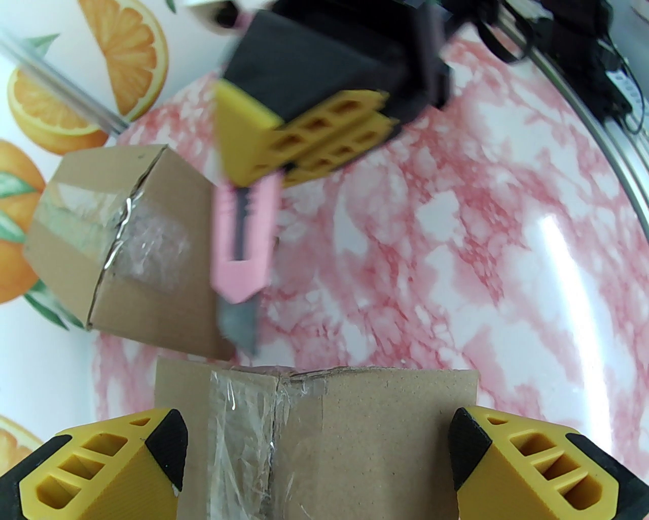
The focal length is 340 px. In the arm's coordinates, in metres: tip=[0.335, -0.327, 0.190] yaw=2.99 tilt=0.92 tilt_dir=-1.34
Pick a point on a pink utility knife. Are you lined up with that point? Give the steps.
Pink utility knife: at (244, 214)
Going straight down, the gripper lands at: (321, 414)
Offset right in the image ≈ -0.026 m
Offset up in the image ≈ 0.075 m
Image right, in the arm's axes = (cos(yaw), sin(yaw)) = (cos(2.99), sin(2.99)) = (-0.989, 0.151)
Image up, in the arm's axes = (-sin(yaw), cos(yaw)) = (-0.151, -0.989)
Move = offset right × image right + offset up × image up = -0.026 × (-0.989, 0.151) + 0.075 × (-0.151, -0.989) = (0.014, -0.078) m
Goal = tip + move = (0.335, -0.327) + (0.014, -0.078) = (0.349, -0.405) m
Distance to move = √(0.014² + (-0.078)²) = 0.079 m
Lined up (within 0.02 m)? 0.079 ≥ 0.02, so no
